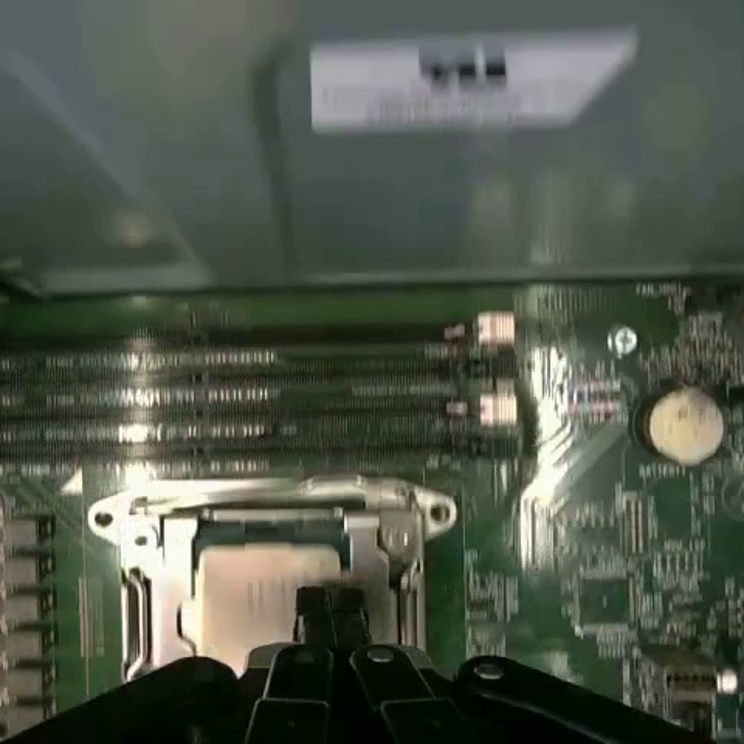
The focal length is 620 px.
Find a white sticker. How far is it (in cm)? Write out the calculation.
Position in the image: (533, 78)
Opposite edges: (312, 88), (614, 77)
Size in pixels = sqrt((614 - 312)^2 + (88 - 77)^2) = 302 px
Real size ≈ 3.1 cm
Depth = focal length * real size / size in pixels = 620 * 3.1 / 302 = 6.4 cm
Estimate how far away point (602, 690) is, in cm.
16.9
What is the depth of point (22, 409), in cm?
17.3
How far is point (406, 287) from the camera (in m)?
0.170
